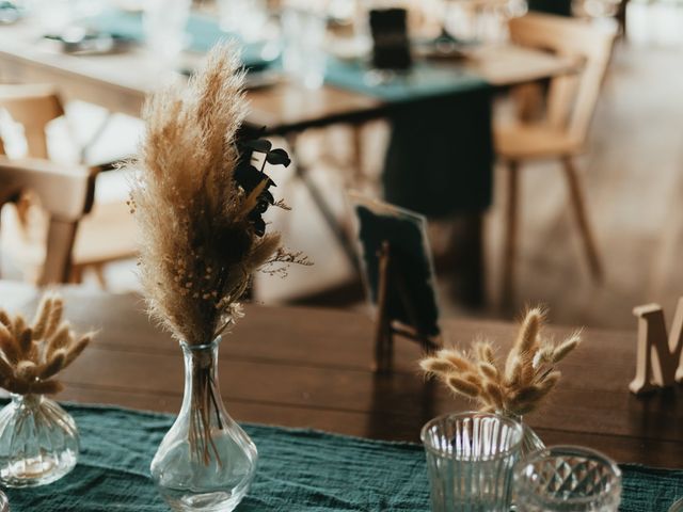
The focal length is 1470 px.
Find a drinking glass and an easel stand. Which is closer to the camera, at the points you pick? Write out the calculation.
Drinking glass: at (304, 46), depth: about 314.6 cm
Easel stand: at (384, 318), depth: about 191.4 cm
Depths: 191.4 < 314.6
Answer: easel stand
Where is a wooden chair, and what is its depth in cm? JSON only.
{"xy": [554, 122], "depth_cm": 368.9}
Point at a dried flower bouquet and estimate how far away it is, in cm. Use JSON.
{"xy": [202, 211], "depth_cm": 155.3}
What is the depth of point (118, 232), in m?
2.98
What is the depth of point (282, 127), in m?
2.79
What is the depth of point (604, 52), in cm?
338.0
